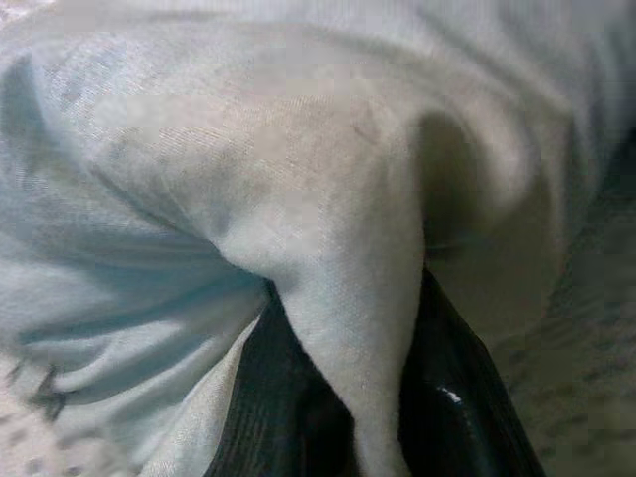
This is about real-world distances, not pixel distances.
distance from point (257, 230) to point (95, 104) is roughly 1.5 inches
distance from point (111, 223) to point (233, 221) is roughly 1.2 inches
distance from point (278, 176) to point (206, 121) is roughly 0.6 inches
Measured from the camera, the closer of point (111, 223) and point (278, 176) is point (278, 176).
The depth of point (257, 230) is 2.4 inches.
